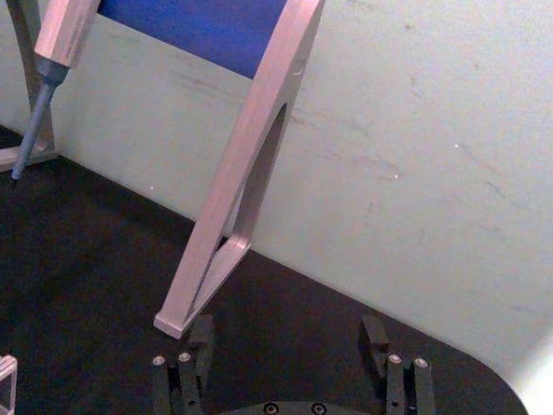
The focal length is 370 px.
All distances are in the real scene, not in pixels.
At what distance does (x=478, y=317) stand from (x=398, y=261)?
0.109 m

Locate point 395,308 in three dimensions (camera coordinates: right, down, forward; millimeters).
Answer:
(140, 119, 431)

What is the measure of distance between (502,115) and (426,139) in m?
0.068

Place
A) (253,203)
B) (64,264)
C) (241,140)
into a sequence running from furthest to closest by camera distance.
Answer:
(253,203) > (64,264) > (241,140)

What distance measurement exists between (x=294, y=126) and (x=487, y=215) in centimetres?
21.8

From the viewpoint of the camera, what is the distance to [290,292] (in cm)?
40.2

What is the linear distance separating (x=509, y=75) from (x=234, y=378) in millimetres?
353

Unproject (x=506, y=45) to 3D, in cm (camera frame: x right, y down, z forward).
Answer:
(20.2, -14.3, 32.5)

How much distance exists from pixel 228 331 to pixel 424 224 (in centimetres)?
23.2

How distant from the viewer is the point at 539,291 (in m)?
0.386

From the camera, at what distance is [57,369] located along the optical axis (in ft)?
0.785

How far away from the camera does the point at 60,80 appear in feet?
0.906

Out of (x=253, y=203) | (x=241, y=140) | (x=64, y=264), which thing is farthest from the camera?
(x=253, y=203)

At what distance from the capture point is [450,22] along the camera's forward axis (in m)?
0.330

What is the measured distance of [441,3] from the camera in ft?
1.072

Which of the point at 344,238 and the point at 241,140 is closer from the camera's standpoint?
the point at 241,140

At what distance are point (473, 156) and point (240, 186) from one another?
9.42 inches

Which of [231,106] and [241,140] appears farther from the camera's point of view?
[231,106]

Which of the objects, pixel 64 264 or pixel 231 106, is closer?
pixel 64 264

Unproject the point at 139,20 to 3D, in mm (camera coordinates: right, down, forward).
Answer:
(-103, -140, 273)

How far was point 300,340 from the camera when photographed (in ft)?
1.127

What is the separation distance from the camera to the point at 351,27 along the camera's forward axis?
0.351 metres

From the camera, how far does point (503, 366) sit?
421 millimetres
